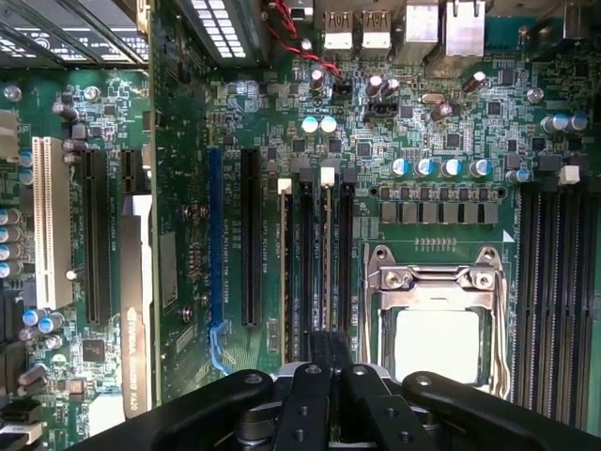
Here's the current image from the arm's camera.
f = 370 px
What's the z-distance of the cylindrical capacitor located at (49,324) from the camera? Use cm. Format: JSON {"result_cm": 19.0}
